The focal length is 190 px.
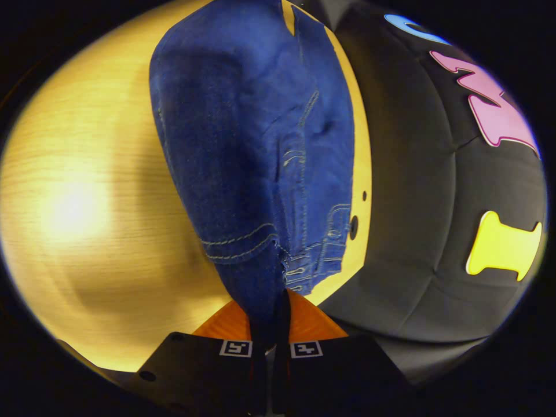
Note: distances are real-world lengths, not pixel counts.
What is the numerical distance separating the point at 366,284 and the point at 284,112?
0.516 m

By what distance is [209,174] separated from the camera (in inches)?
3.49

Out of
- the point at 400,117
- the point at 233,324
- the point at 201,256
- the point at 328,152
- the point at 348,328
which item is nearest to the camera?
the point at 233,324

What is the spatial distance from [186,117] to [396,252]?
0.494m

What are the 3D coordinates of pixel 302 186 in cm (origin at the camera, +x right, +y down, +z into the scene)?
(2.2, -2.3, 16.7)

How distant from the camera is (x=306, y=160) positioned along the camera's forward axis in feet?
0.569

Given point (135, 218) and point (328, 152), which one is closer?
point (135, 218)

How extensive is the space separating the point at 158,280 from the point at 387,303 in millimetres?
548

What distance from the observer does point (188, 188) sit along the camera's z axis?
0.284 ft

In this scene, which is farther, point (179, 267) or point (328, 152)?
point (328, 152)

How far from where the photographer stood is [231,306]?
0.092m

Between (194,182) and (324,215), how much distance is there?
0.159m

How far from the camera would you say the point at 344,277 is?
0.341 m

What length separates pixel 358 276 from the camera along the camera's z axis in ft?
1.532

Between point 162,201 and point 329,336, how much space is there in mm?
119

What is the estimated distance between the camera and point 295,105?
0.151m

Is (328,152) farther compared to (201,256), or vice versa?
(328,152)

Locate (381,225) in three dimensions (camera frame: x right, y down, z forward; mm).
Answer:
(265, 47, 418)

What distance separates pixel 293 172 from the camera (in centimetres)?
15.6

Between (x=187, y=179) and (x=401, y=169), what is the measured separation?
0.448 m

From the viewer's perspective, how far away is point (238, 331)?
0.228 feet

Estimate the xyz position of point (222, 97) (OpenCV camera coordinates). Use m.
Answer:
(-0.032, -0.075, 0.088)

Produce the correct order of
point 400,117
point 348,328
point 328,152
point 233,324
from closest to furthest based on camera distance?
1. point 233,324
2. point 328,152
3. point 400,117
4. point 348,328
